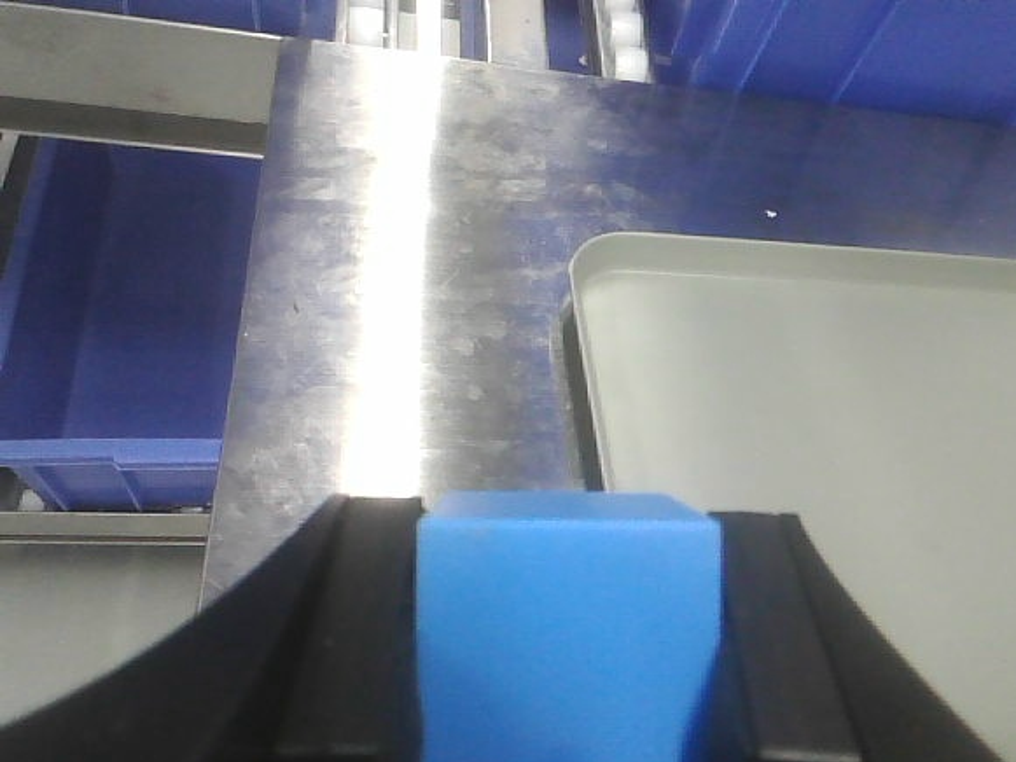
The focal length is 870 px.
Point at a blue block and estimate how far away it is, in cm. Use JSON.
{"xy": [570, 665], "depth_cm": 9.2}
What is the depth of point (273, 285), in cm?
35.6
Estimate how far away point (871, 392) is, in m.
0.38
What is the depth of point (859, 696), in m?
0.08
